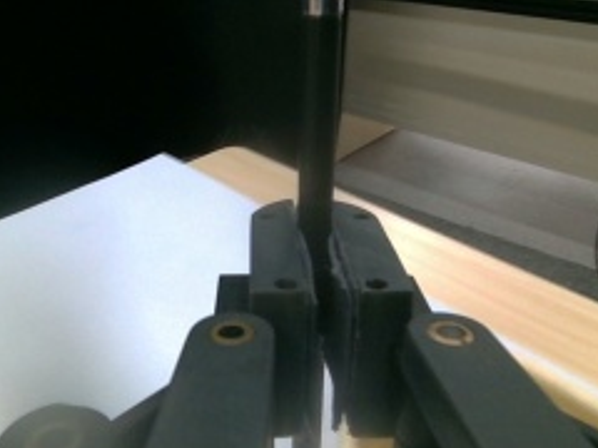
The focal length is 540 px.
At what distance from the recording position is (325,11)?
0.275 ft

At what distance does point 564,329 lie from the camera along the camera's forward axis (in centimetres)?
39.3

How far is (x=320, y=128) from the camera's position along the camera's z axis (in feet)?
0.30

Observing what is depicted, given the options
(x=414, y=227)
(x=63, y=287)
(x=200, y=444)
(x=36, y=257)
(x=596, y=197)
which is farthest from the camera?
(x=596, y=197)

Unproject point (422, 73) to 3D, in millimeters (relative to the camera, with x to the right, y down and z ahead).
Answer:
(346, -428, 1548)

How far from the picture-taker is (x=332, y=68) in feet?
0.29

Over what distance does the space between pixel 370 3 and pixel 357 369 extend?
5.315 ft

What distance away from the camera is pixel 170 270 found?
43.3 centimetres

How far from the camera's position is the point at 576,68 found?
126.8 cm

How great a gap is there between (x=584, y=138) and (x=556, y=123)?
71 mm

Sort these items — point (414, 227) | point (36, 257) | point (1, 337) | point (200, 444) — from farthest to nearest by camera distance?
point (414, 227) > point (36, 257) > point (1, 337) > point (200, 444)

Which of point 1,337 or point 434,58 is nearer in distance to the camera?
point 1,337

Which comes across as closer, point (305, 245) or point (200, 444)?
point (200, 444)

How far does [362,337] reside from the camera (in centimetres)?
7.9

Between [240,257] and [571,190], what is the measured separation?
50.23 inches

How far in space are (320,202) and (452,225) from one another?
1644 millimetres

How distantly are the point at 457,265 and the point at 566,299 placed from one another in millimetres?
83

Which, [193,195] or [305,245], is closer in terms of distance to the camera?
[305,245]

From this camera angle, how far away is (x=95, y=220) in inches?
19.68

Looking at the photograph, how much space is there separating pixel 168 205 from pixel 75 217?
0.290 ft

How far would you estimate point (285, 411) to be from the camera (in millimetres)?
82

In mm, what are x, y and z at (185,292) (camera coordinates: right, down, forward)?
(-87, 52, 409)

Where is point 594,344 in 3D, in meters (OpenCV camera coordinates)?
(0.199, 0.082, 0.381)
